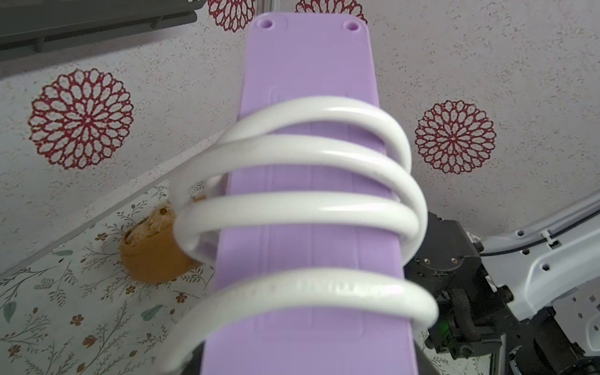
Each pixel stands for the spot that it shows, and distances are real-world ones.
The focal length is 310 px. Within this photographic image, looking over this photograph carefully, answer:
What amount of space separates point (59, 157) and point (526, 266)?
0.64m

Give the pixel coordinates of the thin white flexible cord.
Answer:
[301, 211]

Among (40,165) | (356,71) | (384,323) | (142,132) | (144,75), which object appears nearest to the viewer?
(384,323)

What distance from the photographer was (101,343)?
45.5 centimetres

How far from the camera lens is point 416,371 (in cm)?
7.5

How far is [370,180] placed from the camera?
0.09 m

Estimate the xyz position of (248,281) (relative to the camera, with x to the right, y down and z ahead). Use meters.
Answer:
(-0.012, 0.021, 0.078)

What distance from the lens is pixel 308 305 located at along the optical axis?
7.5cm

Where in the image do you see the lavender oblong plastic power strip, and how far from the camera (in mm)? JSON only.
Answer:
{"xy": [306, 66], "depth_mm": 112}

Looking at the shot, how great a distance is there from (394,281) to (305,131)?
4.9 centimetres

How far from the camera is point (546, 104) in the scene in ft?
1.84

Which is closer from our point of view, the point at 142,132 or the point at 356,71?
the point at 356,71

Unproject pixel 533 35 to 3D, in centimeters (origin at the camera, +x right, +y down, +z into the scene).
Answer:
(41.3, -25.3, 52.3)

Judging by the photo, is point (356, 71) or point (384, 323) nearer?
point (384, 323)

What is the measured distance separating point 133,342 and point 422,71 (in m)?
0.69

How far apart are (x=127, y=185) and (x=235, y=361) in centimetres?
66.5

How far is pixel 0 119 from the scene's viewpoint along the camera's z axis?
0.43 m

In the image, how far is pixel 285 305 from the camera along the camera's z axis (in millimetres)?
75

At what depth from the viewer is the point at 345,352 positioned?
76 mm
